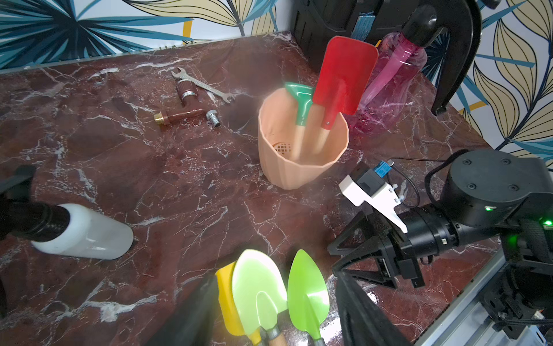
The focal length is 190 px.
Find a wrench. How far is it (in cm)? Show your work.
Position in the image: (227, 96)
Edges: (178, 72), (233, 99)
Span in the image = sqrt((233 - 178)^2 + (99 - 72)^2) = 61 px
Actual span ≈ 13.2 cm
Depth = focal length * actual span / span in the image = 190 * 13.2 / 61 = 41.1 cm
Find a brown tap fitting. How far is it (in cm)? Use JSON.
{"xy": [194, 108], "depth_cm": 38.2}
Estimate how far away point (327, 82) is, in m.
0.283
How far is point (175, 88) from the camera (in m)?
0.417
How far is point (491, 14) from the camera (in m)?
0.496
